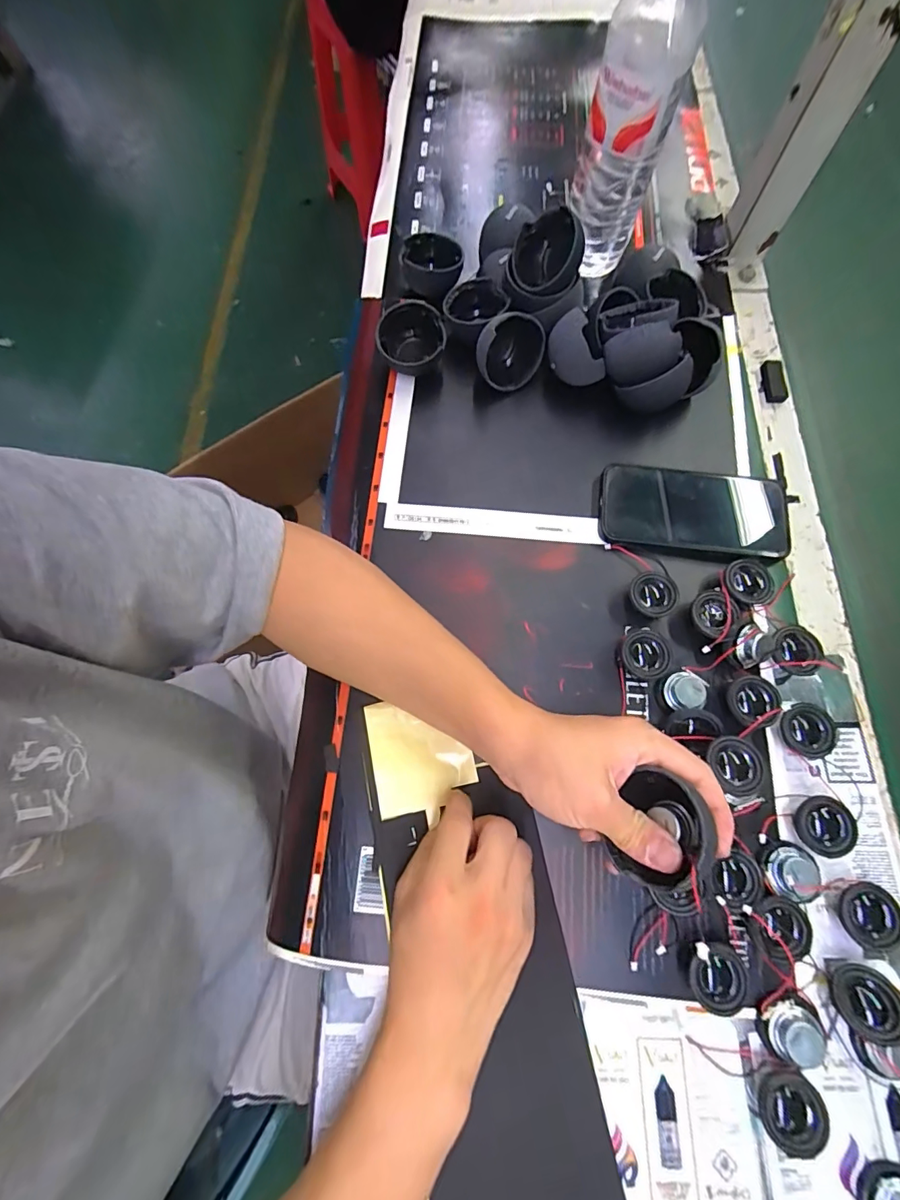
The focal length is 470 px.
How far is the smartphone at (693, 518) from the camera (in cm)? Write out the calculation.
Edges: (598, 506), (789, 525)
Physical size across the line of sight ~ 15.9 cm
Apparent size = sqrt((789 - 598)**2 + (525 - 506)**2) = 192 px
Distance = focal length * physical size / apparent size = 470 * 15.9 / 192 = 38.9 cm
